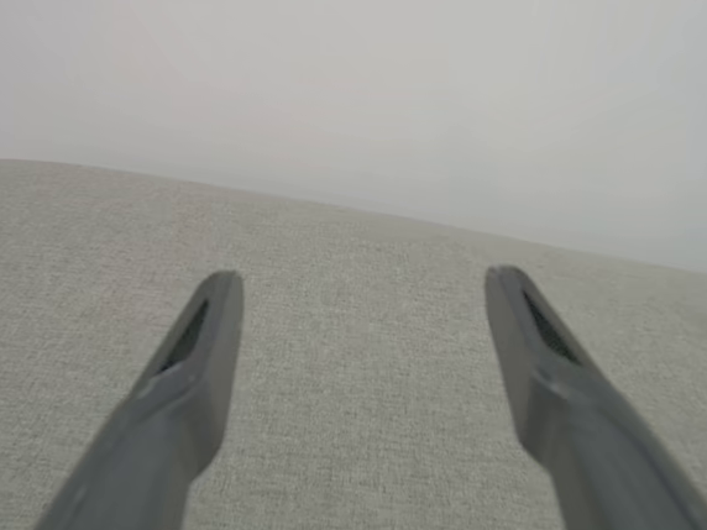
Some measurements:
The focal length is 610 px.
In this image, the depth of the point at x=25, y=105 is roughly 564 millimetres.
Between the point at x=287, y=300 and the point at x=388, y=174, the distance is 304 millimetres.
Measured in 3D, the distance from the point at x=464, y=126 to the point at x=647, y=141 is 187 millimetres.
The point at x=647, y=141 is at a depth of 590 millimetres.
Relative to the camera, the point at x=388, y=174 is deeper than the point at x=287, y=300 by 274 millimetres.
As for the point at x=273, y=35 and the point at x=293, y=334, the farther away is the point at x=273, y=35.
